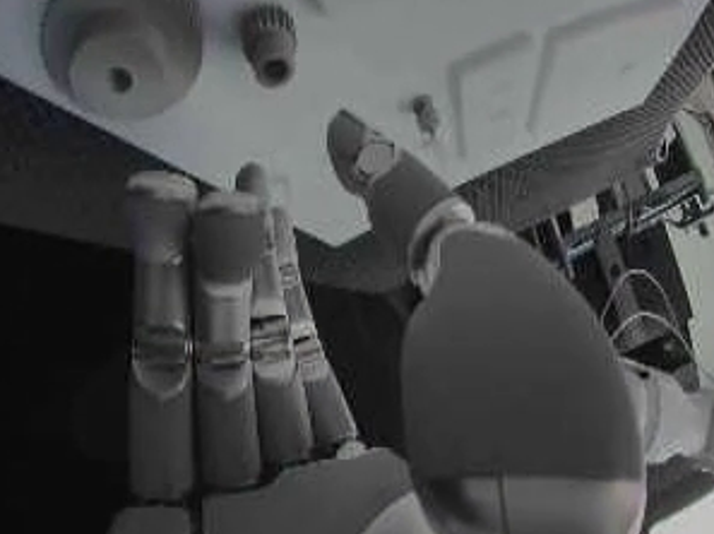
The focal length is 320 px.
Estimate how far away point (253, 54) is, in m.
0.10
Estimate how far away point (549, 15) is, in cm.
14.2
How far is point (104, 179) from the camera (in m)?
0.15
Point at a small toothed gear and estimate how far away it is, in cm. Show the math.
Position in the image: (268, 37)
Opposite edges: (269, 6), (269, 87)
Size in pixels = 87 − 6 = 81 px
True size ≈ 2.7 cm
Depth = focal length × true size / size in pixels = 320 × 2.7 / 81 = 10.7 cm
